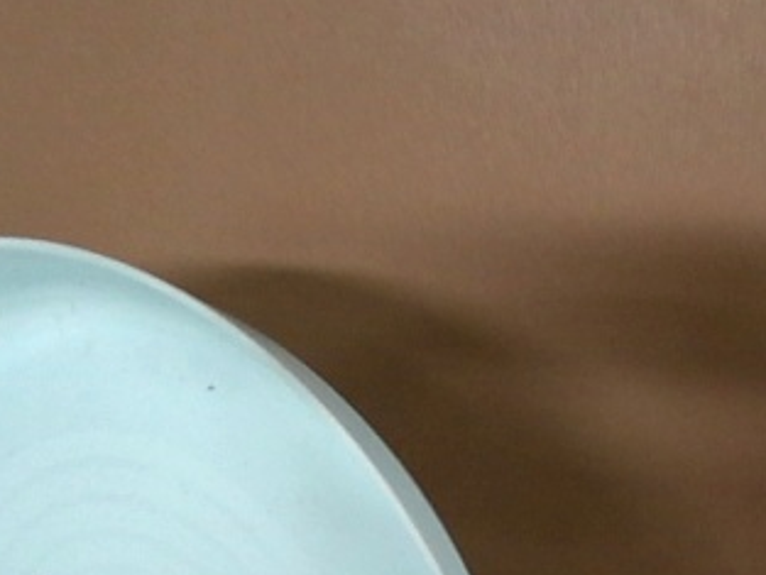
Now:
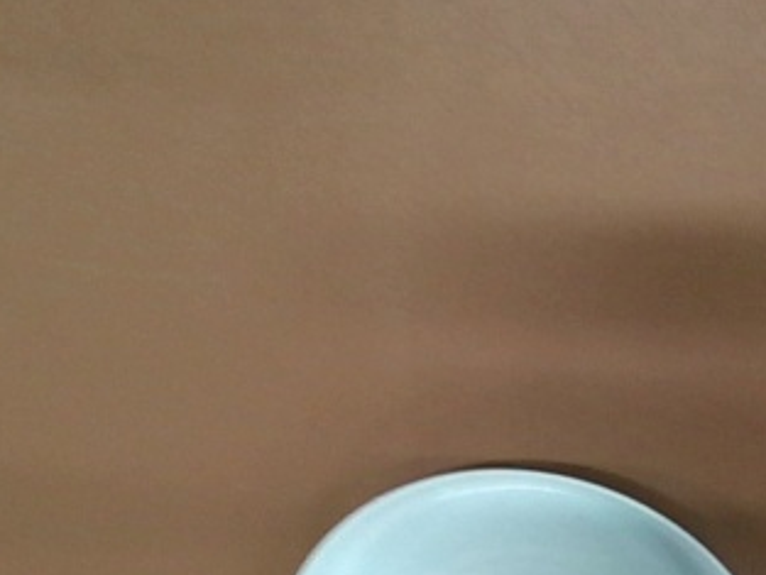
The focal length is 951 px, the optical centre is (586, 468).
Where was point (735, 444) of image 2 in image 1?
[658, 485]
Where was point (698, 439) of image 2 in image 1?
[609, 475]
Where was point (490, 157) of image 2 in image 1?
[336, 73]
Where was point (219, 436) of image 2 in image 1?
out of view
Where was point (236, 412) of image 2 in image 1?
hidden
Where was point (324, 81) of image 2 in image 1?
out of view
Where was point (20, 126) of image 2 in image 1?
out of view
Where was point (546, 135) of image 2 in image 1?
[412, 45]
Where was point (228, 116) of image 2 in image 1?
out of view
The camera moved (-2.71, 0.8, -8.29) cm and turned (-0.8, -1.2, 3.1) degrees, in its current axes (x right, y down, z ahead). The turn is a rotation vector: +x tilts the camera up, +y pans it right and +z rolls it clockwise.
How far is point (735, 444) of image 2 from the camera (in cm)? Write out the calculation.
Match in image 1: (658, 485)
Lens distortion: small
With the camera's turn undone = (658, 485) rotated by (0.8, 1.2, -3.1) degrees = (679, 467)
Parallax in x = 679 - 735 = -56 px
Pixels from centre = 679 - 586 = 93 px
Depth = (focal length * move right - pixels from centre * move ahead) / parallax = (951 * (-2.71) - 93 * (-8.29)) / (-56) = (-2577.21 - (-770.97)) / (-56) = -1806.24 / (-56) = 32.3 cm
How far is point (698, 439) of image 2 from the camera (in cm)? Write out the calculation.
Match in image 1: (609, 475)
Lens distortion: small
With the camera's turn undone = (609, 475) rotated by (0.8, 1.2, -3.1) degrees = (629, 460)
Parallax in x = 629 - 698 = -69 px
Pixels from centre = 629 - 586 = 43 px
Depth = (focal length * move right - pixels from centre * move ahead) / parallax = (951 * (-2.71) - 43 * (-8.29)) / (-69) = (-2577.21 - (-356.47)) / (-69) = -2220.74 / (-69) = 32.2 cm
